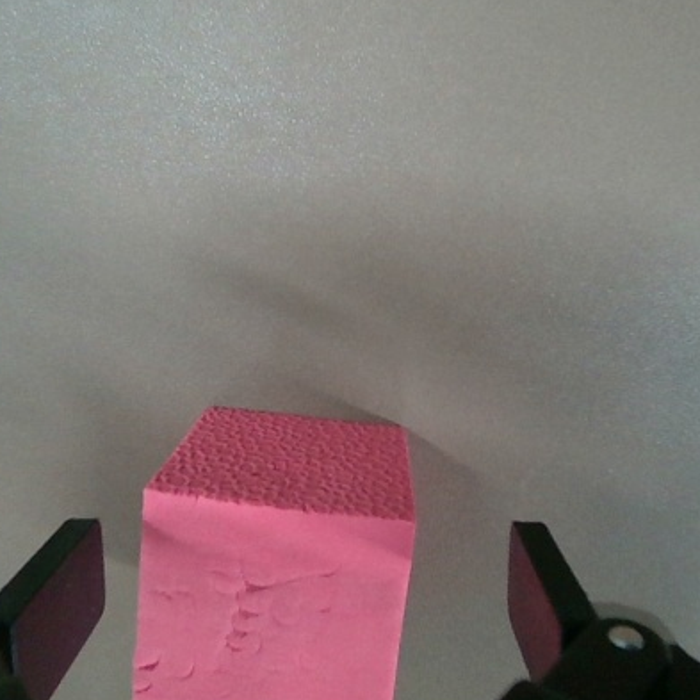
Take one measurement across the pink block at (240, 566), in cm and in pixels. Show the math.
Real size ≈ 5.9 cm
Edges: (142, 561), (409, 576)
Apparent size = sqrt((409 - 142)^2 + (576 - 561)^2) = 267 px
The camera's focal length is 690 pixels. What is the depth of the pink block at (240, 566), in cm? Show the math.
Distance = focal length * real size / apparent size = 690 * 5.9 / 267 = 15.2 cm
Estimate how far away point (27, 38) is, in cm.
19.2
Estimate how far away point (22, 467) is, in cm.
21.3
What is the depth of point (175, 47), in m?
0.191
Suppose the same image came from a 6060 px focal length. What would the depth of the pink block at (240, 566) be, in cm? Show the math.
Distance = focal length * real size / apparent size = 6060 * 5.9 / 267 = 133.9 cm
